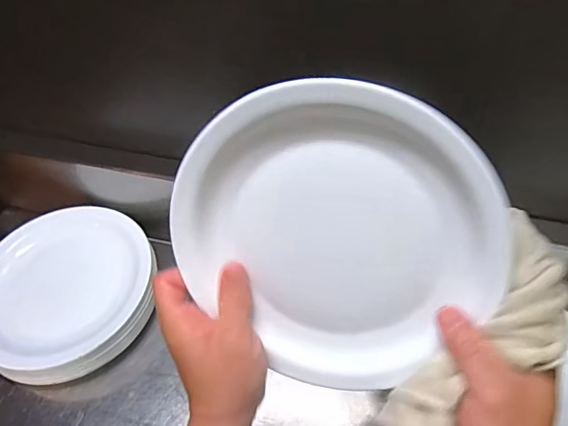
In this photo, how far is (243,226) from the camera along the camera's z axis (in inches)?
13.62

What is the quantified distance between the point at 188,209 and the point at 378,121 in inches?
5.78

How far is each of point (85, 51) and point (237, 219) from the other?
61.4 cm

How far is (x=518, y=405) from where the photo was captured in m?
0.276

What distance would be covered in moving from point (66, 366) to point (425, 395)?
427mm

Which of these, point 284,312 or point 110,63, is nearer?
point 284,312

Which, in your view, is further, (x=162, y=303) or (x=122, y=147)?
(x=122, y=147)

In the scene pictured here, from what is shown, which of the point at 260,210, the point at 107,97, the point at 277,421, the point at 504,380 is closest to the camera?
the point at 504,380

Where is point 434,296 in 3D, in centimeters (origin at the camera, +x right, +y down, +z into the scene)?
(10.5, 5.8, 32.1)

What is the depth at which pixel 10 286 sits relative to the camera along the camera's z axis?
0.623m

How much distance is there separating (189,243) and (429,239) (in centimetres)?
17.2

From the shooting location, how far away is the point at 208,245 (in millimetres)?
351

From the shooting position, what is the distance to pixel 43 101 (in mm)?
770

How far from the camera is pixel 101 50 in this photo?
32.18 inches

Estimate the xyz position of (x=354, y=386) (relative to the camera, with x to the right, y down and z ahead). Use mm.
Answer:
(56, 136, 364)

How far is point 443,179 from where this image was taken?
28.1 cm

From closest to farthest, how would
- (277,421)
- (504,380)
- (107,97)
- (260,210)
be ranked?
1. (504,380)
2. (260,210)
3. (277,421)
4. (107,97)

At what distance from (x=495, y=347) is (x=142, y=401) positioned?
1.428 feet

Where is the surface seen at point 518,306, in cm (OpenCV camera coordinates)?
(14.6, 5.8, 28.2)

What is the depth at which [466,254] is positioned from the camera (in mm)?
294

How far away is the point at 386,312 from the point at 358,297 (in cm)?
2.3

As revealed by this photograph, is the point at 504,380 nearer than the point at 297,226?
Yes

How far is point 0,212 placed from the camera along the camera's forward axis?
30.77 inches
